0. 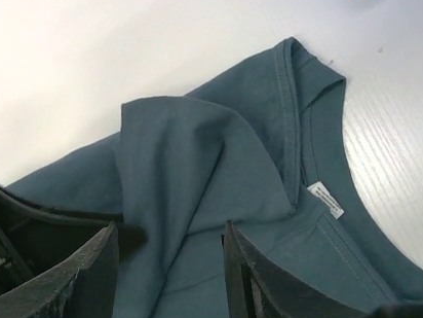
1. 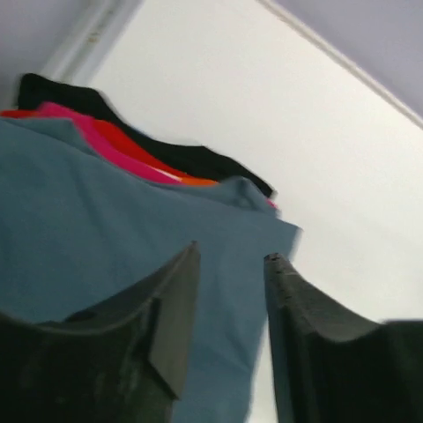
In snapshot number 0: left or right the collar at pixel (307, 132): right
